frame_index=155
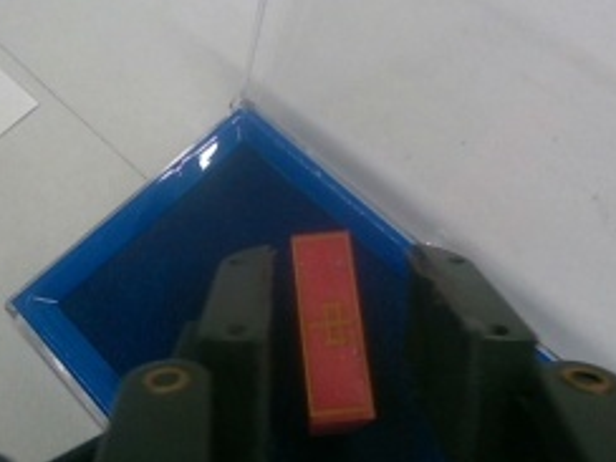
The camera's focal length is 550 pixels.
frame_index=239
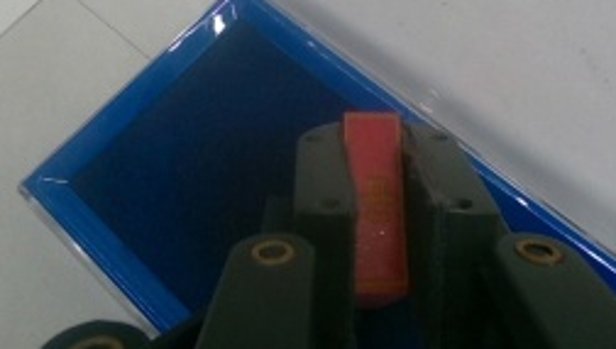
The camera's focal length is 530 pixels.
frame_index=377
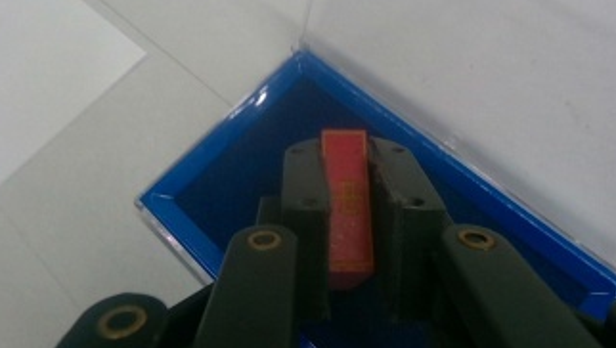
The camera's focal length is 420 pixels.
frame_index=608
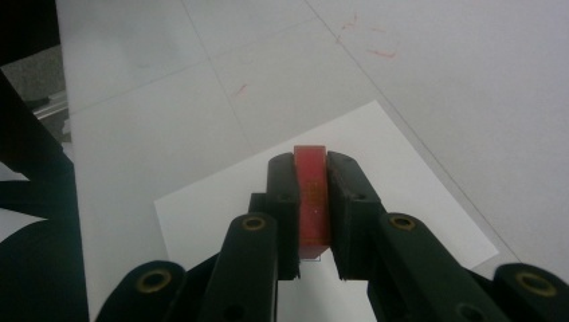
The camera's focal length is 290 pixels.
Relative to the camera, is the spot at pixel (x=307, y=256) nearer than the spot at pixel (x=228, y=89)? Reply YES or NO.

YES

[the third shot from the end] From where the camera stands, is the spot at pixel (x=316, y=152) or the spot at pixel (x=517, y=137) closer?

the spot at pixel (x=316, y=152)

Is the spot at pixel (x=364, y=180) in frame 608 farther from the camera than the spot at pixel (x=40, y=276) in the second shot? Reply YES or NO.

NO

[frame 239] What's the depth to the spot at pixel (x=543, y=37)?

15.8 cm

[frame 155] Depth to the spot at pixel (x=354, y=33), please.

18.9 cm

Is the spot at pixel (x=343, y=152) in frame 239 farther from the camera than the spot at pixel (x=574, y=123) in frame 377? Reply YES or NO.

NO

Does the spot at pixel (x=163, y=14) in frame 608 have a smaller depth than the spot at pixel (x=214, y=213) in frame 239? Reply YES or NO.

NO

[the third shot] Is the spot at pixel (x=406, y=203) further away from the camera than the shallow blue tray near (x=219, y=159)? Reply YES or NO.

NO

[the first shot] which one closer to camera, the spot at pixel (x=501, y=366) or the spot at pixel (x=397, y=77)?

the spot at pixel (x=501, y=366)

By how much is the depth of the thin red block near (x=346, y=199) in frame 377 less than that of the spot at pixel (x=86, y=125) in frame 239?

4.8 cm

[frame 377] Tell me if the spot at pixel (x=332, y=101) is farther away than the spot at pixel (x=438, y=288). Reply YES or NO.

YES

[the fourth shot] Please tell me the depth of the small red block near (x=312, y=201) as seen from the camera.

9.4 cm

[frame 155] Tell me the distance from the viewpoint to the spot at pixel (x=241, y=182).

14.9 cm

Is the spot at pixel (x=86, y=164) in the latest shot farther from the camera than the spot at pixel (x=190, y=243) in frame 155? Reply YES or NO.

YES

